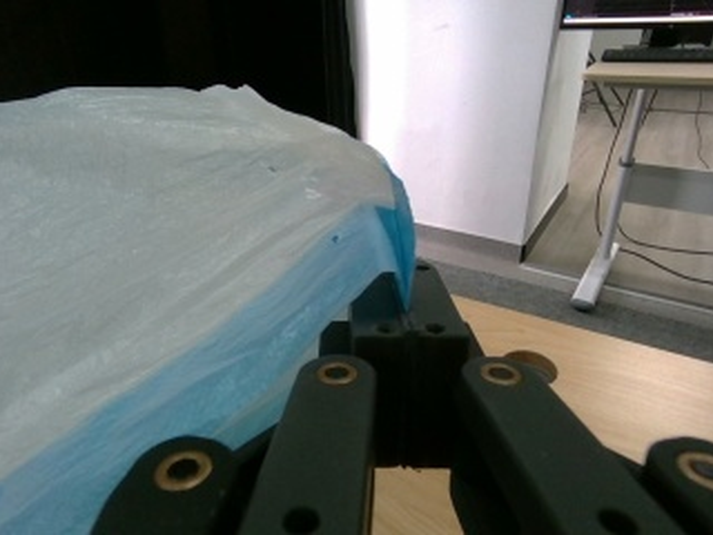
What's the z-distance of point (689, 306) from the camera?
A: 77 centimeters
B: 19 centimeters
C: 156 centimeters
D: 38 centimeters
C
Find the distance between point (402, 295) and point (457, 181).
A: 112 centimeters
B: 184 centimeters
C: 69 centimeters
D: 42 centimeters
B
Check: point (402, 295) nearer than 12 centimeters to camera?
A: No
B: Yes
B
